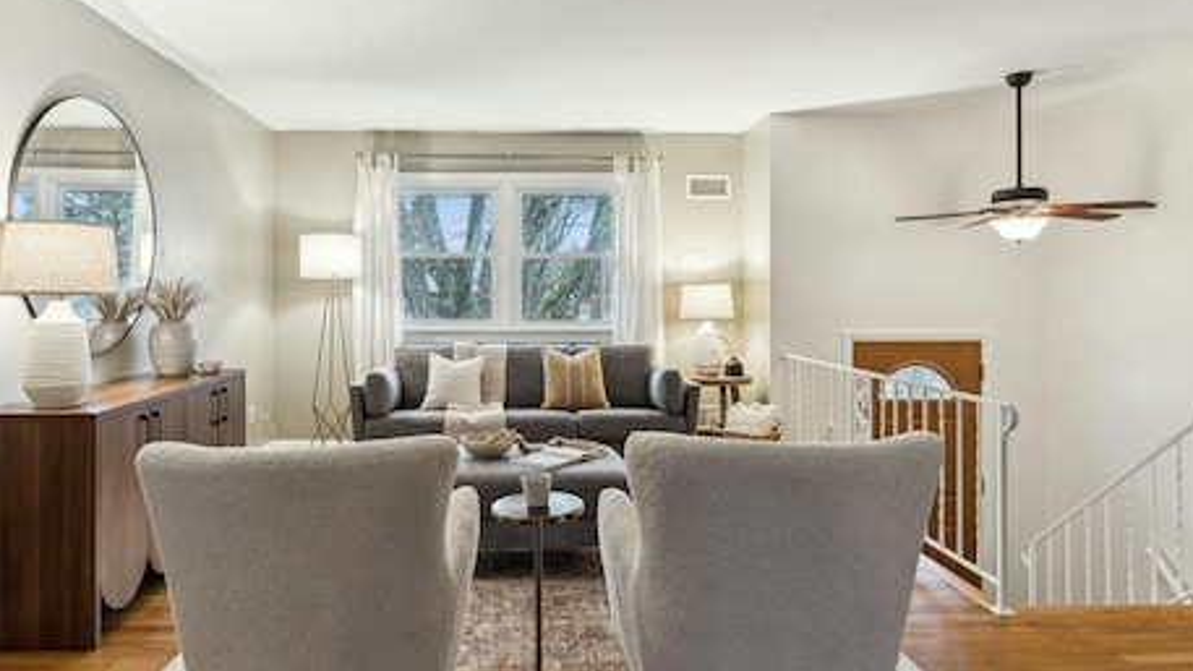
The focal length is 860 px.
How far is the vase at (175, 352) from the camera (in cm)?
418.0
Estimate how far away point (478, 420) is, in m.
4.730
